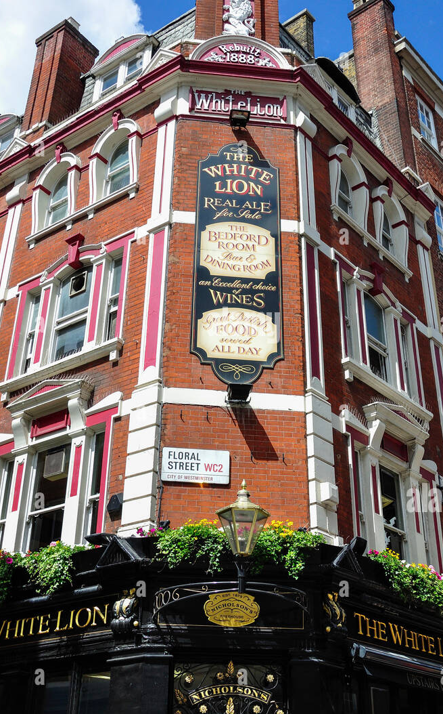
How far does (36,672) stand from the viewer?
11.2 metres

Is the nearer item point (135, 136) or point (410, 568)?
point (410, 568)

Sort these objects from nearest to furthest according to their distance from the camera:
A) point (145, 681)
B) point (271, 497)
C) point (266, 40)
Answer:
point (145, 681) < point (271, 497) < point (266, 40)

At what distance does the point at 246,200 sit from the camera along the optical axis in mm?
13993

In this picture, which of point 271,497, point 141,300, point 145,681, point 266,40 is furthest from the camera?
point 266,40

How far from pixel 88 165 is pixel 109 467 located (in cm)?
735

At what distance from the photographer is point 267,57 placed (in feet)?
51.8

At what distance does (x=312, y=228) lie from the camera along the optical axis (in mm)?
14341

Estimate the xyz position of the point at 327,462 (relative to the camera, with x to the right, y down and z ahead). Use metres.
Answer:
(1.63, 1.61, 12.04)

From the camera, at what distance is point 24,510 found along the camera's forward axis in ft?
43.6

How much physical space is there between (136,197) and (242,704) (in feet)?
30.3

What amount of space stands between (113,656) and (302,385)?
16.1ft

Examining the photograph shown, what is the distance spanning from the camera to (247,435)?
38.9 ft

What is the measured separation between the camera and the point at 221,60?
1560 cm

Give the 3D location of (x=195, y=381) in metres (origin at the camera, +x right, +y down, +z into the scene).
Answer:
(-0.40, 0.38, 12.23)

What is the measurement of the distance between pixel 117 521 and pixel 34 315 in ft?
18.9

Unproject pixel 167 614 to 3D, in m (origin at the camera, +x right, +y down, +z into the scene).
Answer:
(-0.69, 3.27, 10.05)

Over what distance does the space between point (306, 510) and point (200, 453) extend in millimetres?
1753

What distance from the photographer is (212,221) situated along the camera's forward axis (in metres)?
13.7

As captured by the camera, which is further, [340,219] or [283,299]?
[340,219]

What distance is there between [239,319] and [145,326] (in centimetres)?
157

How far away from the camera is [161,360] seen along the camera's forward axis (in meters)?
12.4

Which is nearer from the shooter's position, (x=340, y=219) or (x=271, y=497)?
(x=271, y=497)
